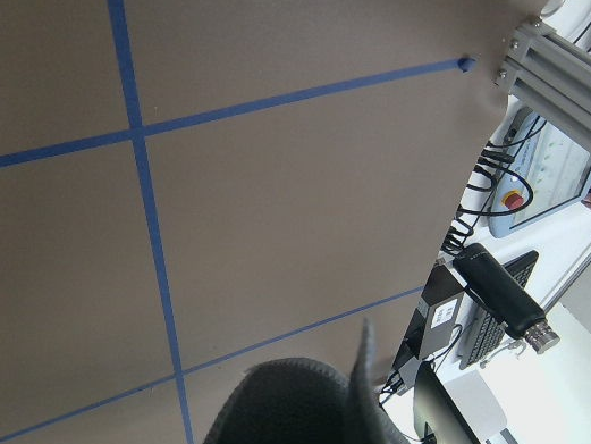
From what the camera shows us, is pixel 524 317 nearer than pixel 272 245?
No

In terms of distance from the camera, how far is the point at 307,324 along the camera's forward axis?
0.755 m

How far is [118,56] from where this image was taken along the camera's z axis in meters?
0.365

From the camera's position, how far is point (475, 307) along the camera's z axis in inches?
50.41

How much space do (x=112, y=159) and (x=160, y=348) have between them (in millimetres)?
294

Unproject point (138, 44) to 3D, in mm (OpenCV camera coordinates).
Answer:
(-110, -124, 366)

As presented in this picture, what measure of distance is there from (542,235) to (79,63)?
1.082m

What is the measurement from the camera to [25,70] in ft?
1.124

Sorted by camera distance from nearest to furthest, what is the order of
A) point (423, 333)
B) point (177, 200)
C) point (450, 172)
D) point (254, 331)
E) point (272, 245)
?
1. point (177, 200)
2. point (272, 245)
3. point (450, 172)
4. point (254, 331)
5. point (423, 333)

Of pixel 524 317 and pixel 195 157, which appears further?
pixel 524 317

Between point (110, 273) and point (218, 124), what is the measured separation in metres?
0.186

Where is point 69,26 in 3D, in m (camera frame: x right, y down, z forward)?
(-0.146, -0.126, 0.337)

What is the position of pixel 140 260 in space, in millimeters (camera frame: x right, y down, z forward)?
(-153, 38, 514)

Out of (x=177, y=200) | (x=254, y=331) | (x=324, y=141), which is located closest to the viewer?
(x=177, y=200)

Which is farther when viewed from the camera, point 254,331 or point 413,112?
point 254,331

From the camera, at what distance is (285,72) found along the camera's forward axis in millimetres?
439

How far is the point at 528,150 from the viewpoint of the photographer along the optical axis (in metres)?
0.847

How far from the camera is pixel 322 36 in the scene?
432 mm

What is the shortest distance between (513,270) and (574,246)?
0.230 m

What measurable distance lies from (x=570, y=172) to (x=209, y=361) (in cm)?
71.3

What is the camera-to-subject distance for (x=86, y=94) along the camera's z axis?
373 millimetres

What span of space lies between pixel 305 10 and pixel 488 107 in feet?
0.911

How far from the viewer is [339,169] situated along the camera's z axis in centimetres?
55.5
